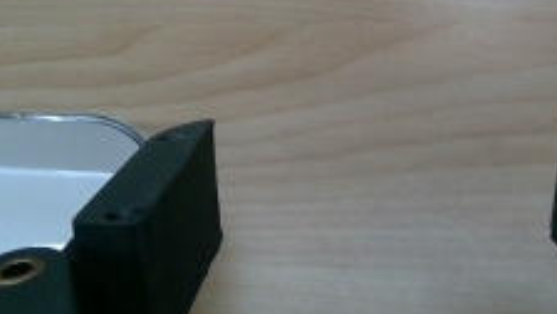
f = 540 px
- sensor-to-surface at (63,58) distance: 0.20 m
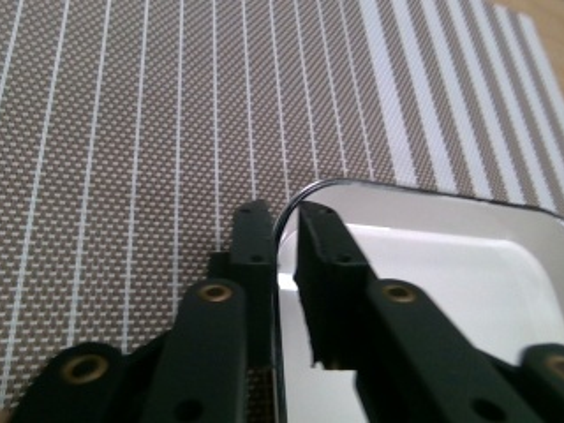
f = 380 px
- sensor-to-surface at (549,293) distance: 0.17 m
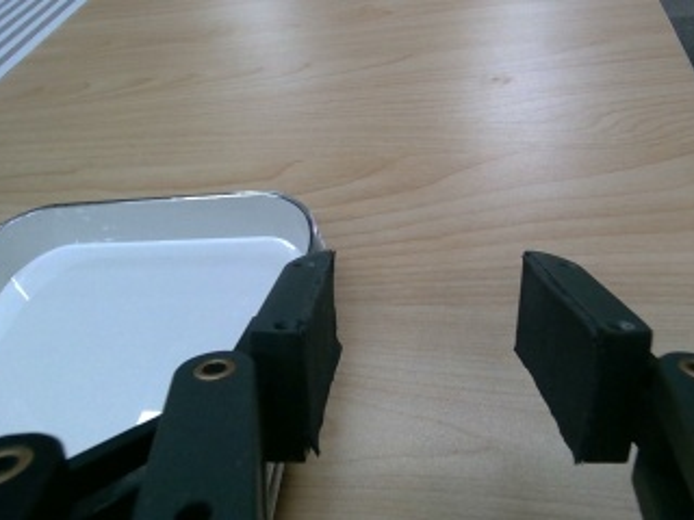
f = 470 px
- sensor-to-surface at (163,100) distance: 0.31 m
